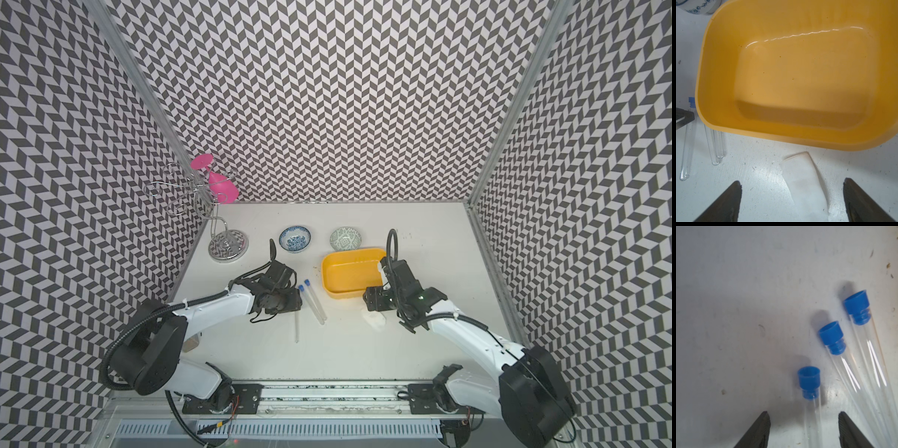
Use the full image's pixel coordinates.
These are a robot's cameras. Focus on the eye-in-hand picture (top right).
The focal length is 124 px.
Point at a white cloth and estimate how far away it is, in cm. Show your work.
Pixel: (803, 180)
Edge pixels: (791, 195), (821, 183)
Apparent span = sqrt((821 - 791)^2 + (195 - 183)^2) = 32 px
Physical span: about 4.7 cm
Distance = focal length * physical span / apparent span = 124 * 4.7 / 32 = 18.2 cm
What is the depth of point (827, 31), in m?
0.174
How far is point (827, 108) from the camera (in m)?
0.169
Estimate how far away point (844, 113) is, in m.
0.161
